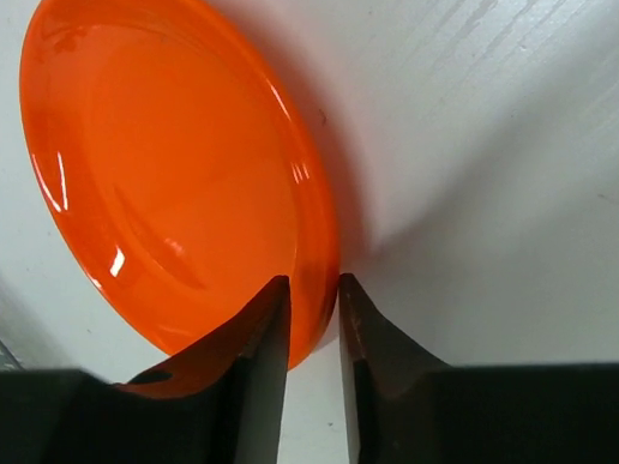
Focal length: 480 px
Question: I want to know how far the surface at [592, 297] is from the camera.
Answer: 115 millimeters.

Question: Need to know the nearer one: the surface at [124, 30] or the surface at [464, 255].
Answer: The surface at [464, 255].

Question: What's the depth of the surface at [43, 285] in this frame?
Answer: 307 millimeters.

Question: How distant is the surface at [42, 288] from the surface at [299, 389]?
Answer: 202 millimeters.

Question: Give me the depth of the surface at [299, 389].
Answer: 200 millimeters.

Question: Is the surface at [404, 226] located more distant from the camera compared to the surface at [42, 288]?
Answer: No.

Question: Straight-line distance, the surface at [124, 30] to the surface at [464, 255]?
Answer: 129 millimeters.

